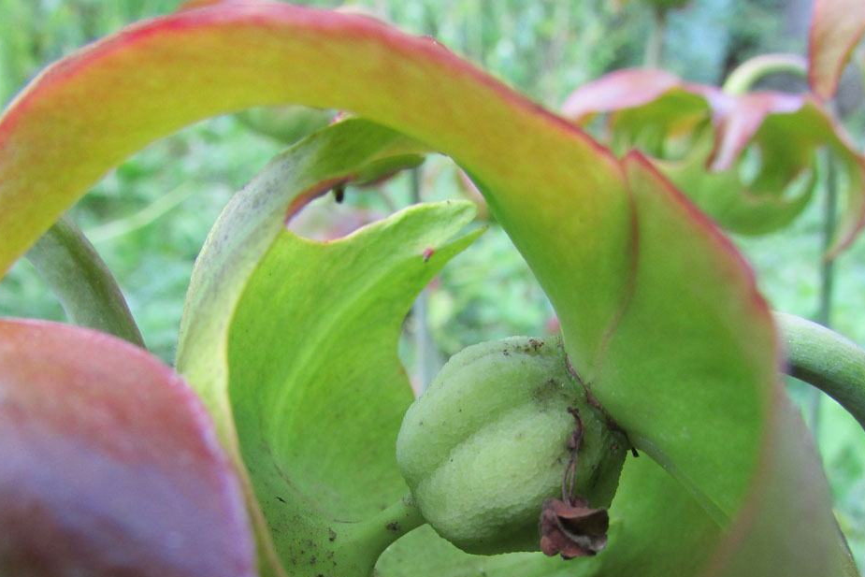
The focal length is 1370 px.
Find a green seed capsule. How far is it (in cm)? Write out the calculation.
Pixel: (505, 445)
Endpoints: (415, 501), (585, 396)
Span in the image = √((585 - 415)² + (501 - 396)²) = 200 px
True span ≈ 1.6 cm
Depth = focal length × true span / span in the image = 1370 × 1.6 / 200 = 11.0 cm
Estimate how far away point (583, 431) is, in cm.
10.8
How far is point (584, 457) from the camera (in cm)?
10.8
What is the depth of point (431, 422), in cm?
11.1
